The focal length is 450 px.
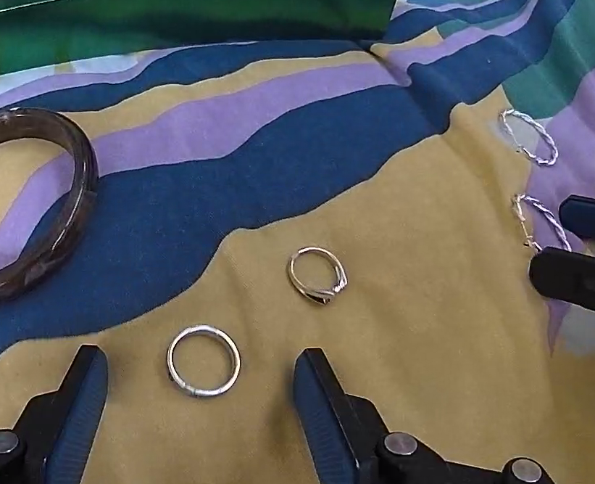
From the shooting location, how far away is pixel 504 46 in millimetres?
255

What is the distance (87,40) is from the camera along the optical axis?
0.171 meters

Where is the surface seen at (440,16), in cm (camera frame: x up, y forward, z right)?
(14.4, 25.7, 10.1)

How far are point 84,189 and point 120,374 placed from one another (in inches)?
2.25

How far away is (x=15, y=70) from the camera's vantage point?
0.537ft

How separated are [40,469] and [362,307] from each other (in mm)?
103

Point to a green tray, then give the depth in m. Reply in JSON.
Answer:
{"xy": [111, 34], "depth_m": 0.175}

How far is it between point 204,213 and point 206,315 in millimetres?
36

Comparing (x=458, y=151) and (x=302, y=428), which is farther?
(x=458, y=151)

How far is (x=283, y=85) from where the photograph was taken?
191 millimetres

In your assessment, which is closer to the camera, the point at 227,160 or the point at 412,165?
the point at 227,160

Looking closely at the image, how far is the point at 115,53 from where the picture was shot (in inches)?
7.20

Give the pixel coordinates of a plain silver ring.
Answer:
(202,361)

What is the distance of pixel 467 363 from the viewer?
134 mm

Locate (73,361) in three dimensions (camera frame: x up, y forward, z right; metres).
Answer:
(-0.030, 0.097, -0.054)

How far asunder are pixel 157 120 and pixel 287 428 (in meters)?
0.121

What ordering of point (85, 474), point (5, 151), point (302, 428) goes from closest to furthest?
point (85, 474), point (302, 428), point (5, 151)

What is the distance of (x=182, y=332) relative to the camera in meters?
0.120

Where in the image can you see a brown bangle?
(0, 205)

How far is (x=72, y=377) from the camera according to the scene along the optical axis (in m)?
0.091
